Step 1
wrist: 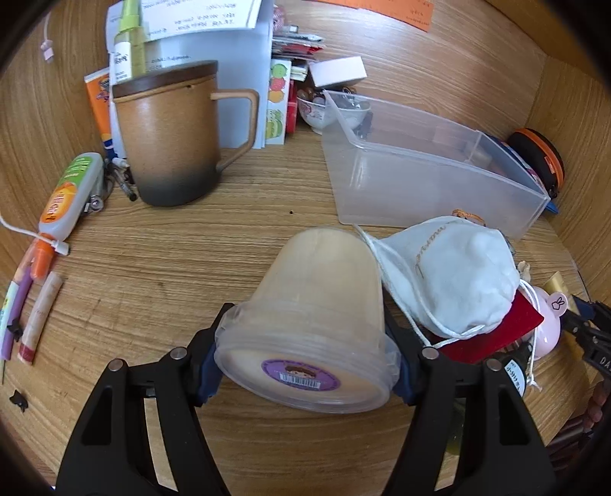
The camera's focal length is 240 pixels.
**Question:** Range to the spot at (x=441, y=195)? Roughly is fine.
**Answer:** about 6 in

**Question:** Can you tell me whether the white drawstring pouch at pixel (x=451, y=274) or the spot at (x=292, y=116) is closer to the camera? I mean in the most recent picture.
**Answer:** the white drawstring pouch at pixel (x=451, y=274)

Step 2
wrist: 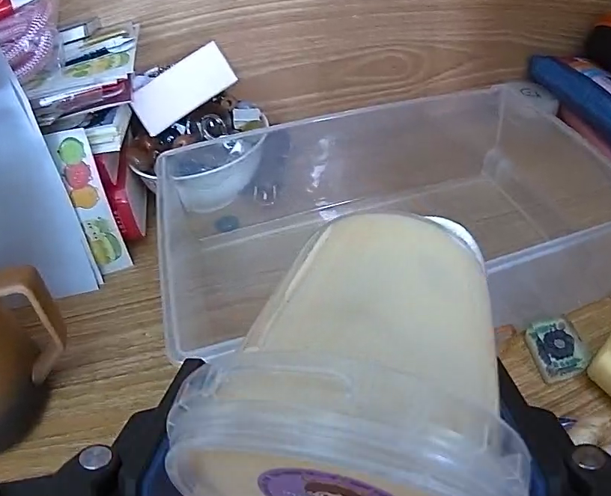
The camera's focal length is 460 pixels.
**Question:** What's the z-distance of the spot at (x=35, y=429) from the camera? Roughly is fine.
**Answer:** about 9 in

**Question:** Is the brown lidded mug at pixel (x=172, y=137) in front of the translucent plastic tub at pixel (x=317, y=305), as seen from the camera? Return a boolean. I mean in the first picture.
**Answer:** false

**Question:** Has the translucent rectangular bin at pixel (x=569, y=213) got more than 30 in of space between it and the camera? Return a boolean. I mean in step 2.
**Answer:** false

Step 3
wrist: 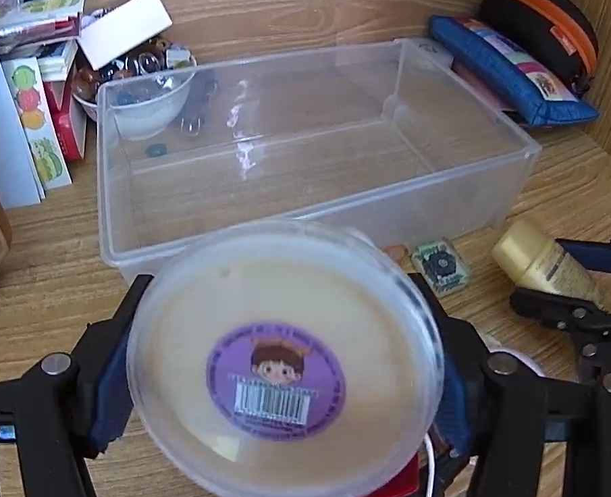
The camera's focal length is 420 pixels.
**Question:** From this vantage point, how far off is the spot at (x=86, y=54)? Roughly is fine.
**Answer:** about 10 in

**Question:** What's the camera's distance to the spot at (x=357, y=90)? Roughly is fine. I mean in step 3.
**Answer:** about 13 in

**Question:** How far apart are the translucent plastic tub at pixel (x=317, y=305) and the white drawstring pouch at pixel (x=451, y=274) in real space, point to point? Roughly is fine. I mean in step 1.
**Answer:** about 3 in

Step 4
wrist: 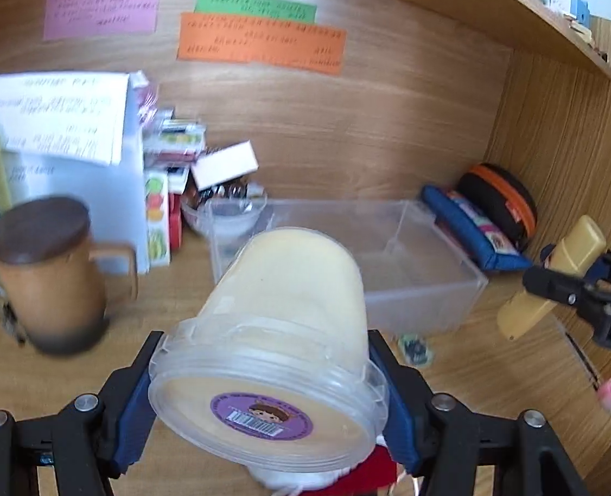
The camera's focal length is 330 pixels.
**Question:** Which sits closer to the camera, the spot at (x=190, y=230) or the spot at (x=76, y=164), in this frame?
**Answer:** the spot at (x=76, y=164)

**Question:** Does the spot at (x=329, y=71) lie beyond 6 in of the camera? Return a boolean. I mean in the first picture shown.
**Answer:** true

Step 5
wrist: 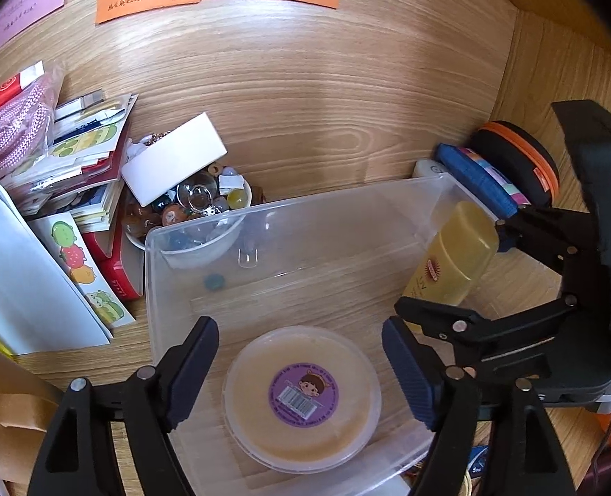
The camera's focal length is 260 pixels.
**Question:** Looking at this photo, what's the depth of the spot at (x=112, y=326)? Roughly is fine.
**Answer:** about 6 in

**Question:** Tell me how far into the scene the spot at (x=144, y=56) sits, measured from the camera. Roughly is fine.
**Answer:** about 5 in

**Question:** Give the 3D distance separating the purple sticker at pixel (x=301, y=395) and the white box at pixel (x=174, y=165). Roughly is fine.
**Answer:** about 6 in

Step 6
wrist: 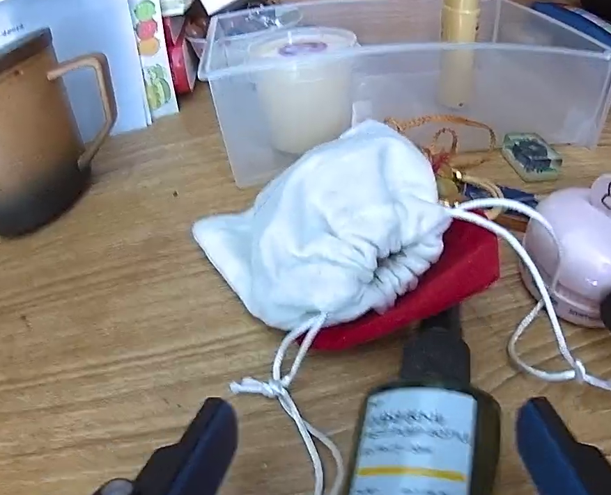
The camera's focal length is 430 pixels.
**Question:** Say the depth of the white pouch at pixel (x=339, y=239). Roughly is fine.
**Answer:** about 5 in

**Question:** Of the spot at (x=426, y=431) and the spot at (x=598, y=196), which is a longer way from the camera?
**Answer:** the spot at (x=598, y=196)

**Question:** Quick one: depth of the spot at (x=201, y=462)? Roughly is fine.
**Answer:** about 3 in

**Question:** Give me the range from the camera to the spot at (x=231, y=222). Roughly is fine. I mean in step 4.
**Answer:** about 14 in

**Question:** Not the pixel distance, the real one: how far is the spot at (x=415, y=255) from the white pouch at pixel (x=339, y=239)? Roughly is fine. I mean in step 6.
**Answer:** about 1 in

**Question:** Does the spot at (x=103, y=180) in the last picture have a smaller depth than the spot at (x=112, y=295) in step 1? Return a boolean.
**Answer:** false

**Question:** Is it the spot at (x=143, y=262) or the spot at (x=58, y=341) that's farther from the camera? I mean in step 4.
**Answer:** the spot at (x=143, y=262)

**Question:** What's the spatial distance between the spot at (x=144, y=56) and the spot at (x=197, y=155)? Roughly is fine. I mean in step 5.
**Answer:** about 4 in

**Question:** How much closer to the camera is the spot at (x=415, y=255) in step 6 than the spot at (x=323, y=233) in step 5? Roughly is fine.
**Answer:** 2 in

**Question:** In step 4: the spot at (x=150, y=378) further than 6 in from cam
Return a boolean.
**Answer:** false

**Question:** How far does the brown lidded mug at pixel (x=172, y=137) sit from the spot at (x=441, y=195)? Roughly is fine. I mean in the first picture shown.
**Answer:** about 8 in

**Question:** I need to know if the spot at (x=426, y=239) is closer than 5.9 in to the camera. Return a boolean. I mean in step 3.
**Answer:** false

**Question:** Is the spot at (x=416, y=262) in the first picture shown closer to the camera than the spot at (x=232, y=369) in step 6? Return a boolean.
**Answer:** true

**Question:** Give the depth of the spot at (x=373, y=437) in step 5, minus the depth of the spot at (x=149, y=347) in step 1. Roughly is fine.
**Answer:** 1 in

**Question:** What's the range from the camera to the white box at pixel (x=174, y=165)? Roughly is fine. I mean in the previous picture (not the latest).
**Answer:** about 6 in

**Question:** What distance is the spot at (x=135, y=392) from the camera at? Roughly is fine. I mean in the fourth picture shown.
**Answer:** about 3 in

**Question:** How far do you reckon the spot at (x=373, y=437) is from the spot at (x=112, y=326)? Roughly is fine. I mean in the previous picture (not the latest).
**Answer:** about 8 in

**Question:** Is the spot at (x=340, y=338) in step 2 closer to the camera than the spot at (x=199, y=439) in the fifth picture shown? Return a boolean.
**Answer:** true

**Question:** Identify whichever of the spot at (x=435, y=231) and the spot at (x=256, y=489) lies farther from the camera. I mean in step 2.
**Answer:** the spot at (x=435, y=231)

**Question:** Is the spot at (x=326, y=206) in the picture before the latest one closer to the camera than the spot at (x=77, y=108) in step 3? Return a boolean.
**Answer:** true

